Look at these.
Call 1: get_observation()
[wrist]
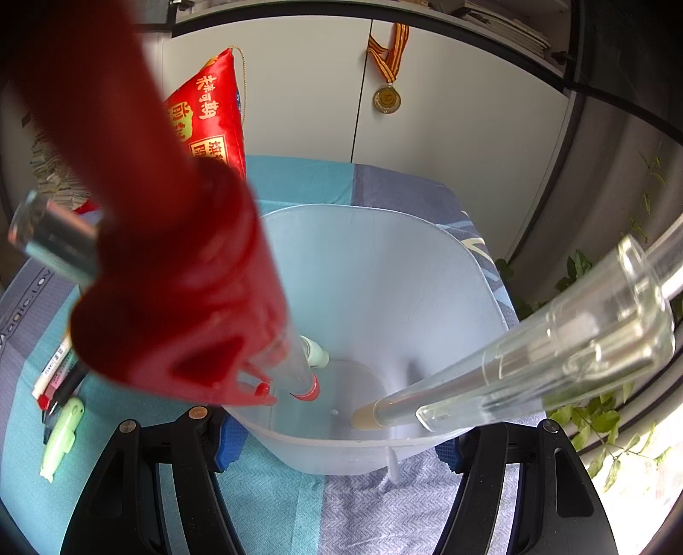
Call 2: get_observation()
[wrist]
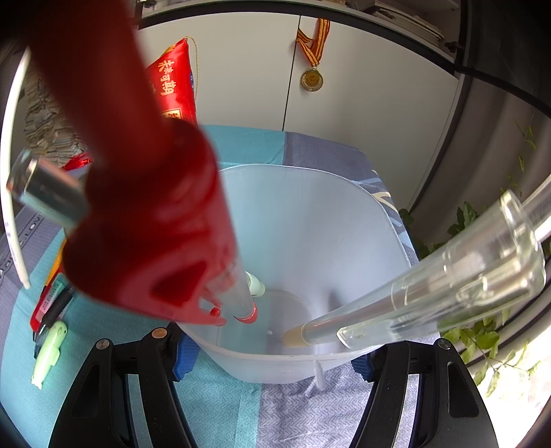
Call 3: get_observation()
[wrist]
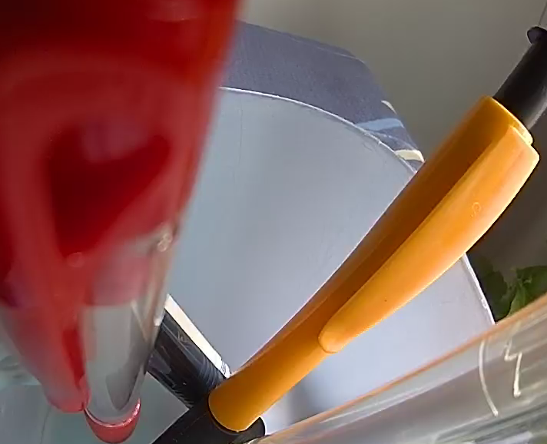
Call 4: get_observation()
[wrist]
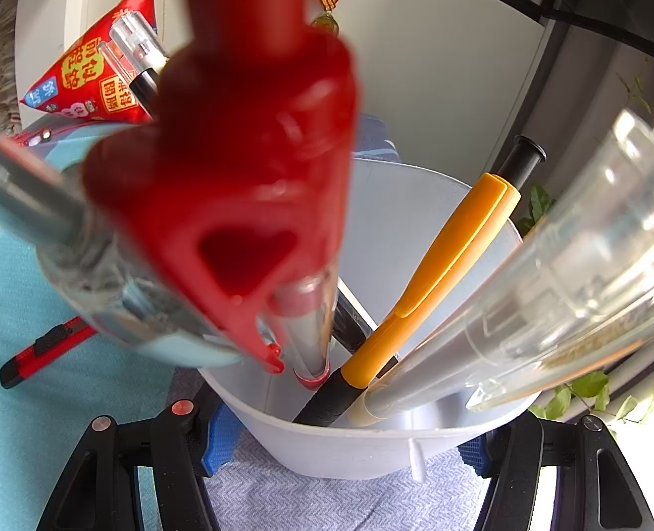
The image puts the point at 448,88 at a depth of 21.3 inches.
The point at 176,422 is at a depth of 2.6 inches.
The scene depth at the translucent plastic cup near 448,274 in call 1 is 3.2 inches.
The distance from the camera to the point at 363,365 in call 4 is 2.9 inches.
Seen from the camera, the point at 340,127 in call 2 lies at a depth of 21.2 inches.
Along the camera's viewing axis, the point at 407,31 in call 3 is 24.2 inches out.
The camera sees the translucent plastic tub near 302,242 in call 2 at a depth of 4.3 inches.
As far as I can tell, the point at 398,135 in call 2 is 20.4 inches from the camera.
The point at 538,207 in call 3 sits 27.0 inches from the camera.
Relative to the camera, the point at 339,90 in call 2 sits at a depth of 18.0 inches.
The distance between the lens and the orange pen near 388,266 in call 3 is 2.4 inches.
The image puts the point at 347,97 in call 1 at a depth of 17.9 inches.
